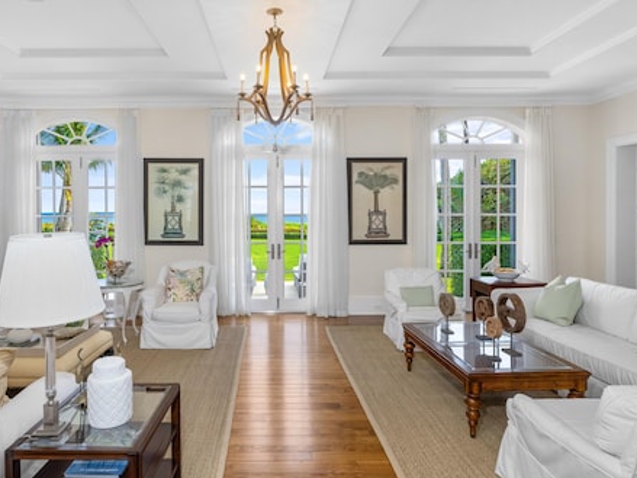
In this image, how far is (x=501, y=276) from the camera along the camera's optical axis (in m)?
5.95

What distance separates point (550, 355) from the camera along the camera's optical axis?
385 cm

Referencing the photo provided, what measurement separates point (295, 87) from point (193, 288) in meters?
2.87

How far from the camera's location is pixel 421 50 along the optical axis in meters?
4.90

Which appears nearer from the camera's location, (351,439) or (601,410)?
(601,410)

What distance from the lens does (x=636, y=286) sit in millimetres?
6533

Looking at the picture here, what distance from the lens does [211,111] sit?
20.3ft

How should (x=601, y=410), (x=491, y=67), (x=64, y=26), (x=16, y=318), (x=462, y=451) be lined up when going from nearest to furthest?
(x=16, y=318) → (x=601, y=410) → (x=462, y=451) → (x=64, y=26) → (x=491, y=67)

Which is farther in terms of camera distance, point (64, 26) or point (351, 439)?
point (64, 26)

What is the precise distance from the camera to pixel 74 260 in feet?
5.89

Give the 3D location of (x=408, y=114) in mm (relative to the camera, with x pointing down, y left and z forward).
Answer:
(-1757, -1239, 6514)

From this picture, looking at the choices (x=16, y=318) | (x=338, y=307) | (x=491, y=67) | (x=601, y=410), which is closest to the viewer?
(x=16, y=318)

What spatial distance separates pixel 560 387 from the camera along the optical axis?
325 cm

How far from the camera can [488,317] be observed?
150 inches

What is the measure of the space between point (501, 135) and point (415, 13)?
3.41 meters

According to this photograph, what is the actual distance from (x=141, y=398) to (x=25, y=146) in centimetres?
514

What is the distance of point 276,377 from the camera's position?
14.0ft

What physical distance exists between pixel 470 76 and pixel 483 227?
2.20 metres

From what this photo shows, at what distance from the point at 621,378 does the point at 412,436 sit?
150 centimetres

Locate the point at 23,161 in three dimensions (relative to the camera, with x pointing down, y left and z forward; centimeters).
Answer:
(-105, 402, 587)

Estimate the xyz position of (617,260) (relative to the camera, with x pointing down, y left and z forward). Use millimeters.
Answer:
(267, -3872, 6446)

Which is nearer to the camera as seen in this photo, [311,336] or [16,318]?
[16,318]

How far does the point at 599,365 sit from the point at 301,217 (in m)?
3.95
